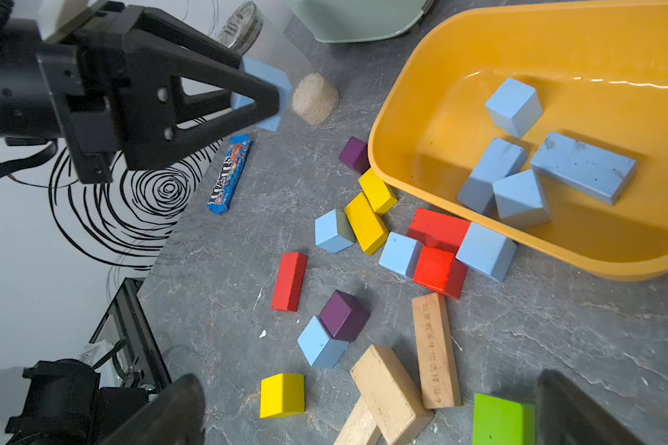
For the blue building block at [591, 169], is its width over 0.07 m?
nope
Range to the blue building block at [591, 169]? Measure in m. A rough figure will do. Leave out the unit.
0.24
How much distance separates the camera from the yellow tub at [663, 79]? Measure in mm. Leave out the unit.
244
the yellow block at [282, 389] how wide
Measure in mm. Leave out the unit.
41
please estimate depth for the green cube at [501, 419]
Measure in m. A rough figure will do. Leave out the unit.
0.21
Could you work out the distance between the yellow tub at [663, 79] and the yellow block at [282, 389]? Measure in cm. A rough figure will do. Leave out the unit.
38
